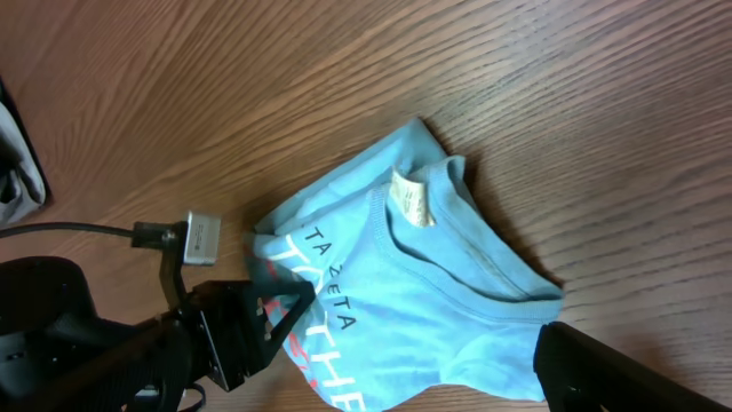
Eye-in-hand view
Prompt: Would lining up on the shirt at (435, 275) mean heading right? (yes/no)
Response: Yes.

Prompt: What's the approach-axis offset to the shirt at (435, 275) from the fingertips?
Response: 14 cm.

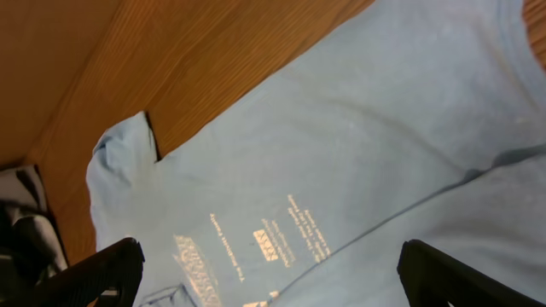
Prompt: Would lining up on the cloth at (358, 146) mean heading right? (yes/no)
Response: Yes.

Prompt: What's the approach-axis offset to the cloth at (358, 146) from the fingertips?
Response: 19 cm.

